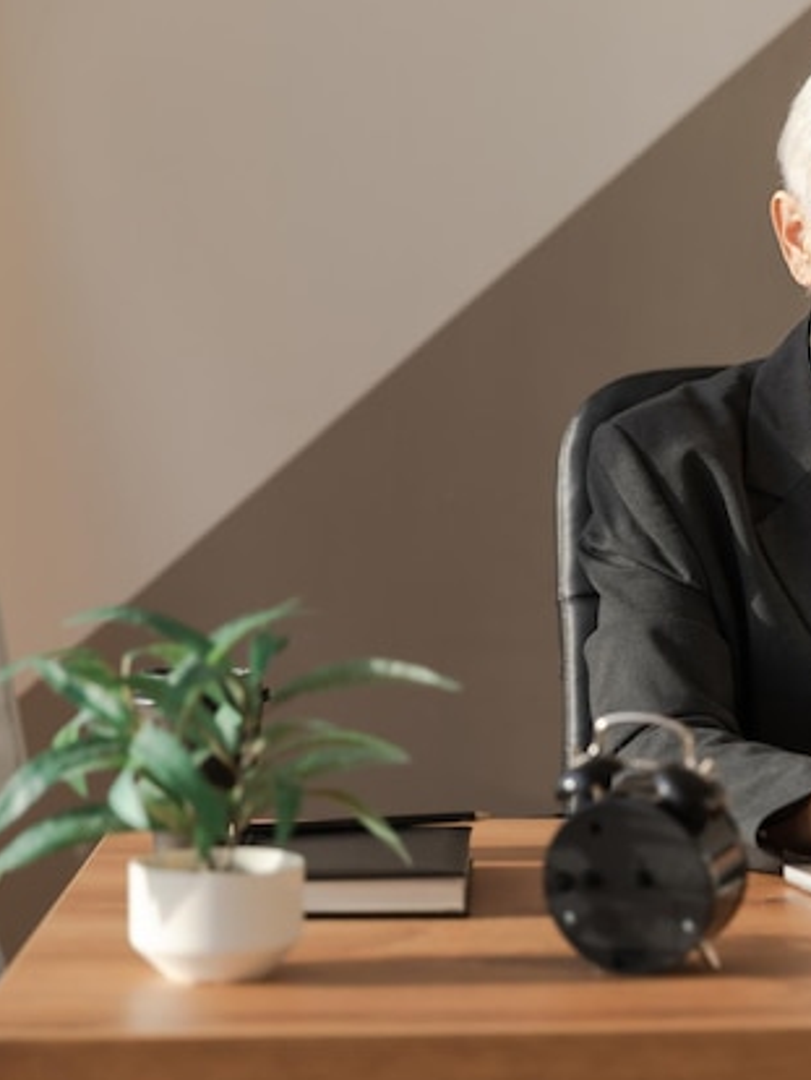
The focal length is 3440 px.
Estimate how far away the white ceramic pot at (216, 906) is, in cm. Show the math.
Edge pixels: (127, 915), (302, 915)
Real size ≈ 9.8 cm
Size in the image = 302 - 127 = 175 px
Distance = focal length * real size / size in the image = 3440 * 9.8 / 175 = 192.6 cm
